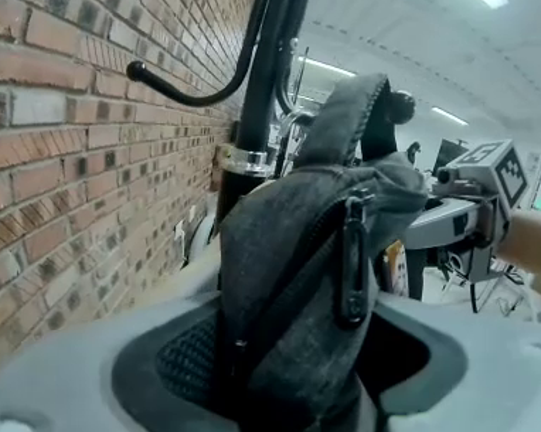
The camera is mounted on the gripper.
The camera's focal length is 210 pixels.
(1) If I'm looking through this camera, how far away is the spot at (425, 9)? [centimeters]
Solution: 140.5 cm.
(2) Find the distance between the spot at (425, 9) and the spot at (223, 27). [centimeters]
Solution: 249.0 cm.
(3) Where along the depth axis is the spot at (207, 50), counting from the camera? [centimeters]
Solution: 86.4 cm.
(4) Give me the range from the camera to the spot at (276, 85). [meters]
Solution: 0.178 m.
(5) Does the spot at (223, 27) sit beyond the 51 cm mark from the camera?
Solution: Yes.
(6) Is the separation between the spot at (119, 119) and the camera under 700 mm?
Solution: Yes.
